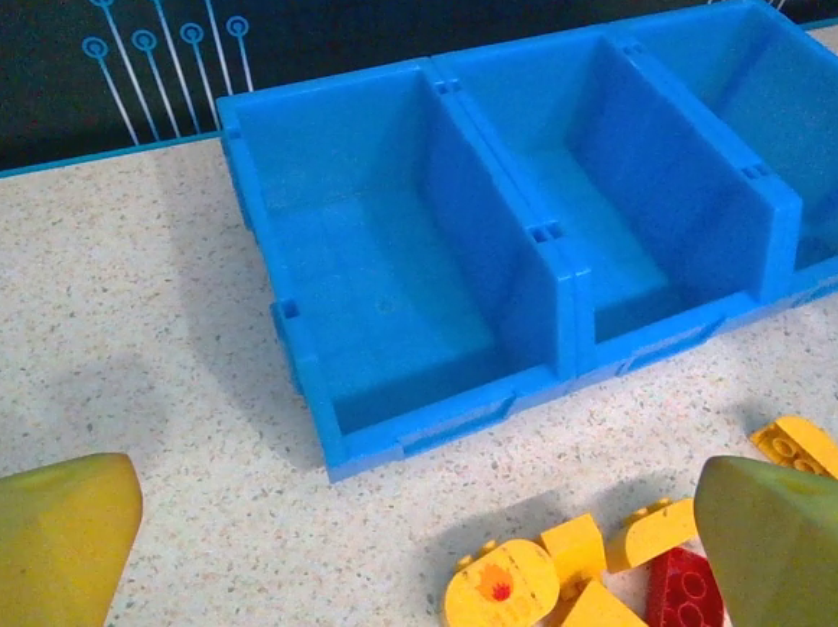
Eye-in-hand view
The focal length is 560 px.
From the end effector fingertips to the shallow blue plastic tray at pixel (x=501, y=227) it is twenty-six centimetres.
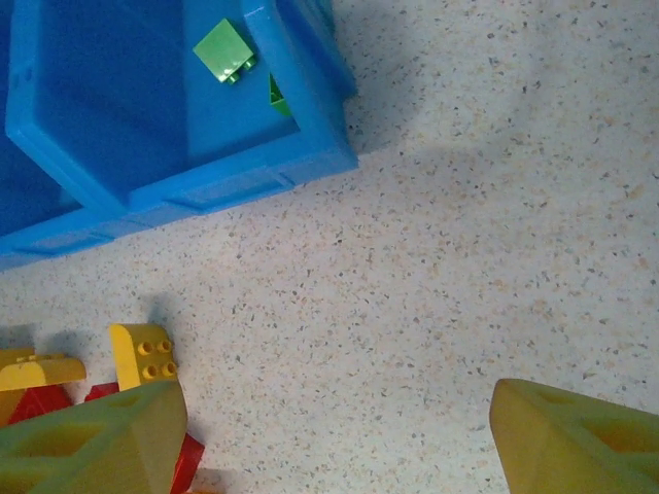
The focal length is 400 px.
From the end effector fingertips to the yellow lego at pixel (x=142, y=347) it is twenty-one centimetres.
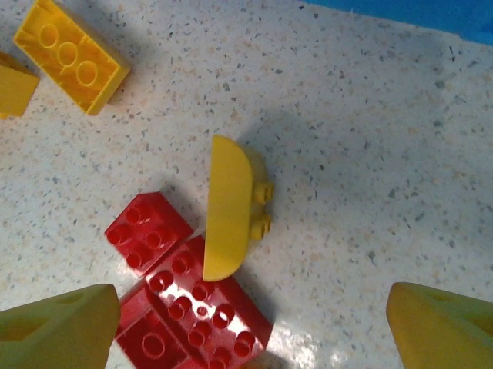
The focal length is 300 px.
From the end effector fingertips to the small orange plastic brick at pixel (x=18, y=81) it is nineteen centimetres.
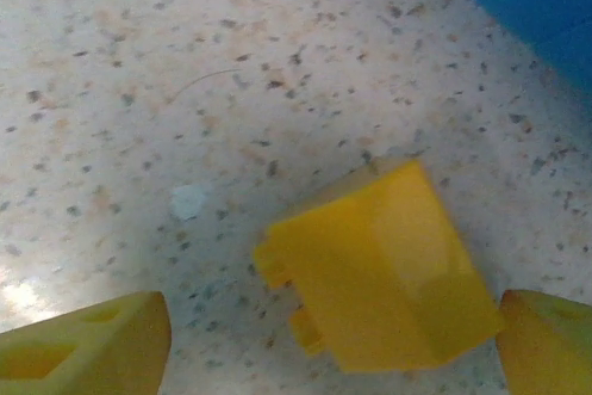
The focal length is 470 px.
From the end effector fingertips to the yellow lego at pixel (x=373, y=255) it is two centimetres.
